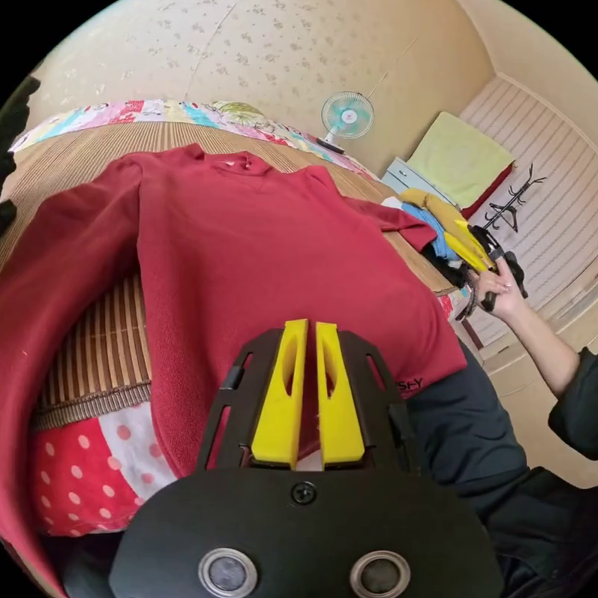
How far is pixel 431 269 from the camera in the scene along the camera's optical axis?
710 millimetres

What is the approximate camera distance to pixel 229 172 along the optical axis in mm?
424

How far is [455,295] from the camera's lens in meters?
0.707

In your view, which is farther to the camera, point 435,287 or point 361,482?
point 435,287

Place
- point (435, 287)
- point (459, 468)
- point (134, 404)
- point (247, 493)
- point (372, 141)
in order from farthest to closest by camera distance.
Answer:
point (372, 141)
point (435, 287)
point (459, 468)
point (134, 404)
point (247, 493)

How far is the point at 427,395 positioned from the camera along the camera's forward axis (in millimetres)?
423

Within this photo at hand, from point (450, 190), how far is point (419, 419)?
9.912ft

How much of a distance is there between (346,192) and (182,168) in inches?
26.16

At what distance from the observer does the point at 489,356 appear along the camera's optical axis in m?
2.234

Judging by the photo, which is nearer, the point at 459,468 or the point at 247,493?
the point at 247,493

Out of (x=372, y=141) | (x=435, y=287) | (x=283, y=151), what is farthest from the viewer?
(x=372, y=141)

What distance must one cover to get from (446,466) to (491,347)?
3.224 m

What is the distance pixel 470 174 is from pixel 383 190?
6.248 ft

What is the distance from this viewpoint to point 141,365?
14.1 centimetres

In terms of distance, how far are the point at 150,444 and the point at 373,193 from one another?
4.366ft

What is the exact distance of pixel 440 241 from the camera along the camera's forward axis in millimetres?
720

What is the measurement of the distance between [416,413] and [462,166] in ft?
10.444

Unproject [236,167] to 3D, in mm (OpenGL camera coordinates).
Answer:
(-154, 323, -458)

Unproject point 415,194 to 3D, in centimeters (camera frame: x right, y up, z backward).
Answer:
(50.1, 47.9, -79.8)

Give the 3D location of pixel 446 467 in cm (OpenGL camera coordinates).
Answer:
(33.1, -36.9, -29.7)

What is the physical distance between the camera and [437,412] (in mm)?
391

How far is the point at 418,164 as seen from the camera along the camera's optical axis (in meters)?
2.418

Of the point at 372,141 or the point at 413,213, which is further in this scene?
the point at 372,141
